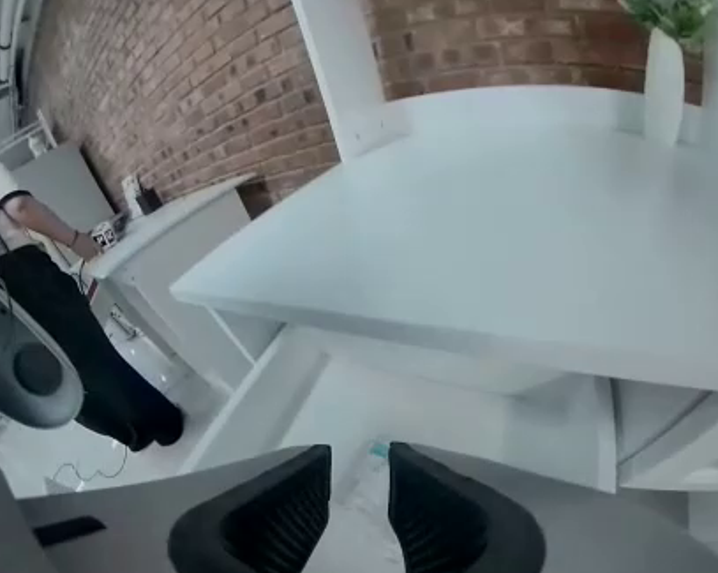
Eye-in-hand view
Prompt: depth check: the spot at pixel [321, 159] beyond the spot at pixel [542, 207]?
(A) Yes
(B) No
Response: A

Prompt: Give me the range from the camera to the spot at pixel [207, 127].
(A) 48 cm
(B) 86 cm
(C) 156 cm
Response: B

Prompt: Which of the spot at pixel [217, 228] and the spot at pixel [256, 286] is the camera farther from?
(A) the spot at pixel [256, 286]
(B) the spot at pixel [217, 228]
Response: B

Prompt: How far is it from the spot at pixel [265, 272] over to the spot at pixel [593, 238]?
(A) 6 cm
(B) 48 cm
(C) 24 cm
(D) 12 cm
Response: C

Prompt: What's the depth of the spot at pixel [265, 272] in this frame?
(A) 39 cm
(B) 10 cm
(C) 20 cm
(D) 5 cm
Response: C

